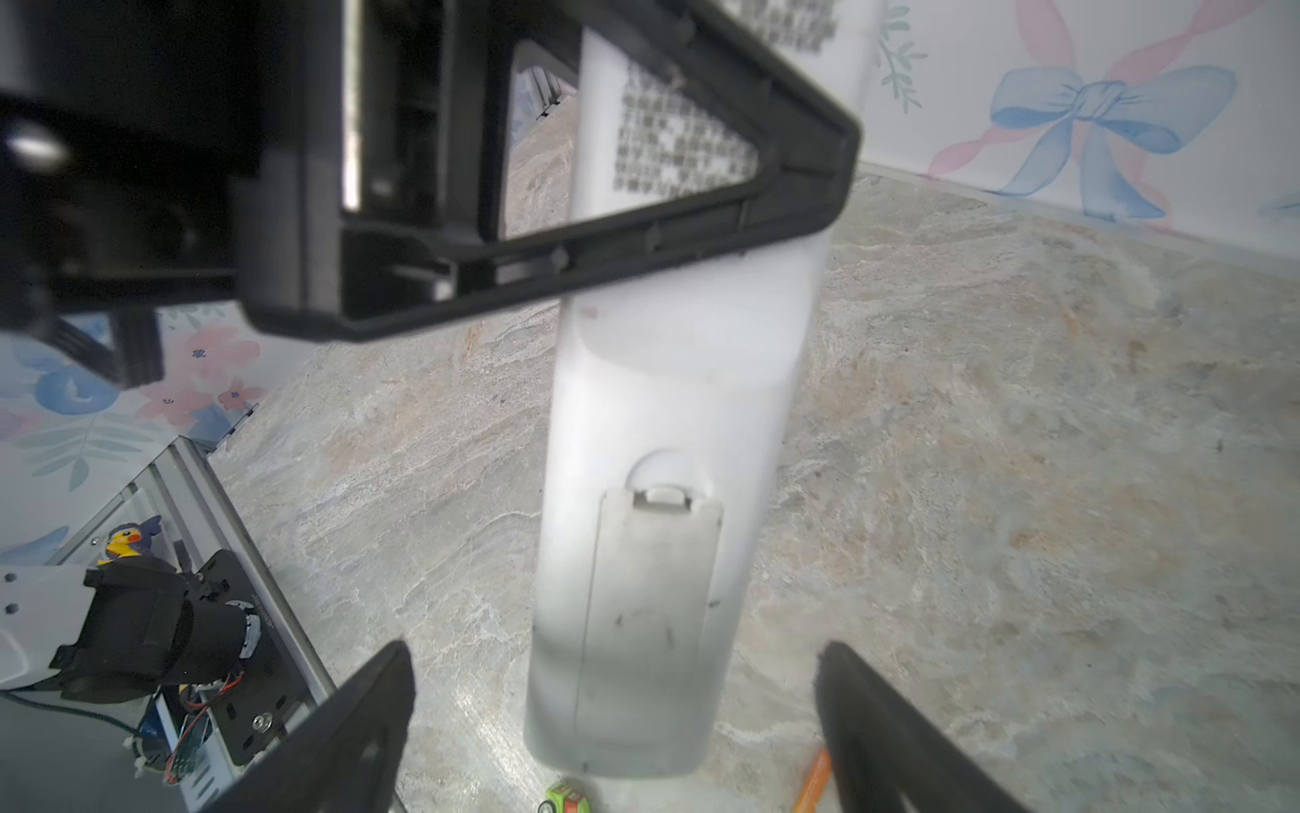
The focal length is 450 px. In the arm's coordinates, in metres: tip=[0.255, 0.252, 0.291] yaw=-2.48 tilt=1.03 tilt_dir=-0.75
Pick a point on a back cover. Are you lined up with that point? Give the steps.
Back cover: pixel (653, 599)
Spot straight below the gripper: (616, 668)
Gap right in the image: about 0.010 m
Gap up in the image: about 0.013 m
Image right, in the arm's axes = (cos(yaw), sin(yaw)) = (cos(-2.48), sin(-2.48)) = (-0.789, -0.614)
Image up, in the arm's axes = (-sin(yaw), cos(yaw)) = (0.614, -0.789)
Move = gap right * image right + gap up * image up = 0.010 * (-0.789, -0.614) + 0.013 * (0.614, -0.789) = (0.000, -0.016) m
Target = tip + move = (0.255, 0.252) + (0.000, -0.016) = (0.255, 0.236) m
Distance to move = sqrt(0.000^2 + (-0.016)^2) = 0.016 m
Lined up (within 0.02 m)? 0.016 < 0.02, so yes
